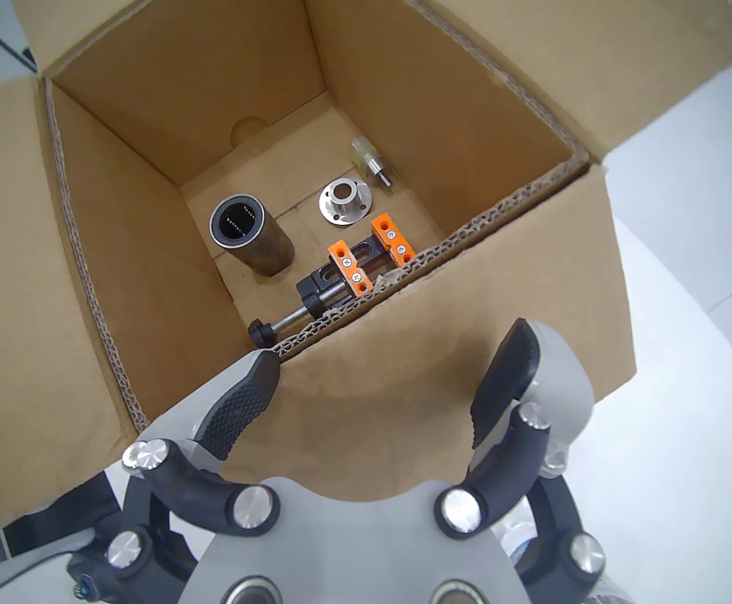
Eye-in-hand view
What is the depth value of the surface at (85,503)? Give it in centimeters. Around 51 centimeters.
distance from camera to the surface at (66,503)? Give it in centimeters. Around 48 centimeters.
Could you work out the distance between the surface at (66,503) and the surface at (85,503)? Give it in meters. Around 0.03 meters.
